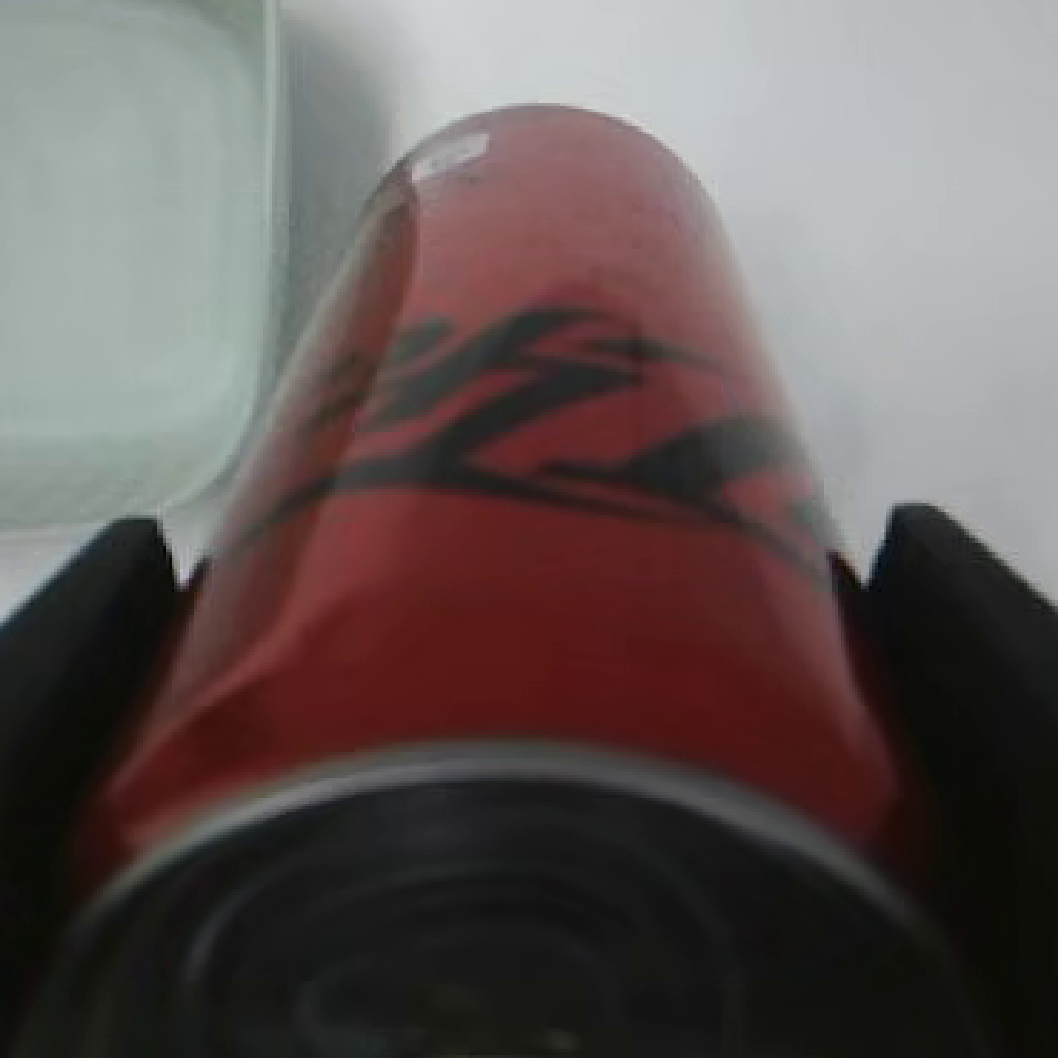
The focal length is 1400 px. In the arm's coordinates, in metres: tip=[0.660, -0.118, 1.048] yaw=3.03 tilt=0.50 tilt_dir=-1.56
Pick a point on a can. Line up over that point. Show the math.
Can: at (501, 773)
Where the gripper would land: (529, 628)
Error right in the image: about 0.001 m
Error up in the image: about 0.000 m
Image right, in the arm's axes = (cos(yaw), sin(yaw)) = (cos(3.03), sin(3.03)) = (-0.994, 0.111)
Image up, in the arm's axes = (-sin(yaw), cos(yaw)) = (-0.111, -0.994)
Move = error right * image right + error up * image up = 0.001 * (-0.994, 0.111) + 0.000 * (-0.111, -0.994) = (-0.001, 0.000) m
New position = tip + move = (0.660, -0.118) + (-0.001, 0.000) = (0.659, -0.118) m
Distance to move = sqrt((-0.001)^2 + 0.000^2) = 0.001 m
Already lined up (within 0.02 m)? 0.001 < 0.02, so yes
